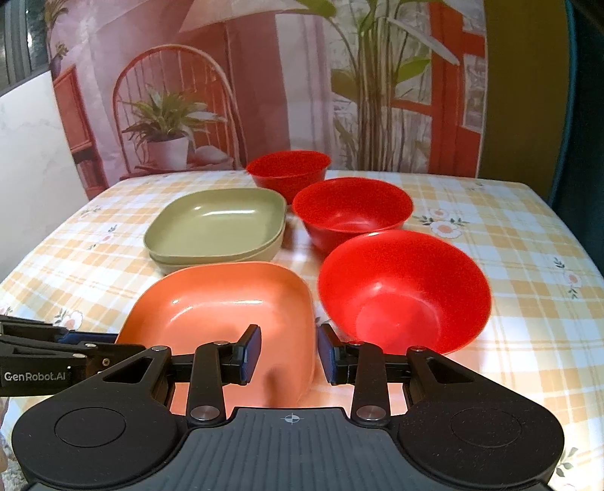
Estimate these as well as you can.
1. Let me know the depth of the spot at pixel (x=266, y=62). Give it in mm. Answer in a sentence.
The estimated depth of the spot at pixel (x=266, y=62) from the camera is 458 millimetres.
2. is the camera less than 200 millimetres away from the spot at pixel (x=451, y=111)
No.
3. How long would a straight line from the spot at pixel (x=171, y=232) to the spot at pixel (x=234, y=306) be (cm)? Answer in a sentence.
Measured in 3D, the distance from the spot at pixel (x=171, y=232) to the spot at pixel (x=234, y=306) is 16.7 centimetres.
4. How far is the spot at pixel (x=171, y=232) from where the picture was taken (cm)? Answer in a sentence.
The camera is separated from the spot at pixel (x=171, y=232) by 32.3 centimetres.
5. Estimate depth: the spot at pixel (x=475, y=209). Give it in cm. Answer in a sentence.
Seen from the camera, the spot at pixel (x=475, y=209) lies at a depth of 33.4 centimetres.
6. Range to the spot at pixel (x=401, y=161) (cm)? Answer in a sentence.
The spot at pixel (x=401, y=161) lies at roughly 50.7 centimetres from the camera.
